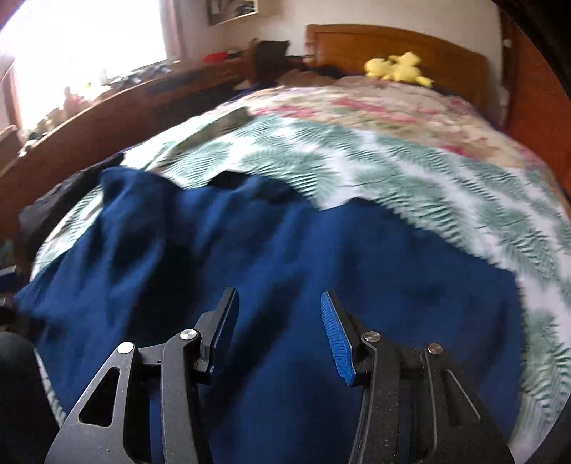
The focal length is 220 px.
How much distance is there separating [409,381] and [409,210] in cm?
23.7

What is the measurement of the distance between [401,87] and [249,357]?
145.8 cm

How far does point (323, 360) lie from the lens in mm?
126

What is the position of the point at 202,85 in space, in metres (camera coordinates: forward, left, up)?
(1.179, 0.535, 1.048)

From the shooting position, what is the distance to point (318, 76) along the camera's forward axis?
1.161 meters

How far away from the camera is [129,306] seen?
0.394ft

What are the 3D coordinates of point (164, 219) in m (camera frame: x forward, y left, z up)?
(0.190, 0.111, 0.017)

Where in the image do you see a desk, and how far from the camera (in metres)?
(124, 104), 0.788 metres

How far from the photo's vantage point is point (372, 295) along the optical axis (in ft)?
0.487

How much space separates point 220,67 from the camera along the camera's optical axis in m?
1.235

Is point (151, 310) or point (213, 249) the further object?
point (213, 249)

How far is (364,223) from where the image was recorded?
0.190m

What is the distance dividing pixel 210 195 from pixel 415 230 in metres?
0.244

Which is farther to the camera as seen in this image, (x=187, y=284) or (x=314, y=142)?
(x=314, y=142)

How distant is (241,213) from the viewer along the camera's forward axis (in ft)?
0.780

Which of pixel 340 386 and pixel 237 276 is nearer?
pixel 340 386

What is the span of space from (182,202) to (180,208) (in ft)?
0.037

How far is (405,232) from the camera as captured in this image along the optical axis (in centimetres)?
18.6
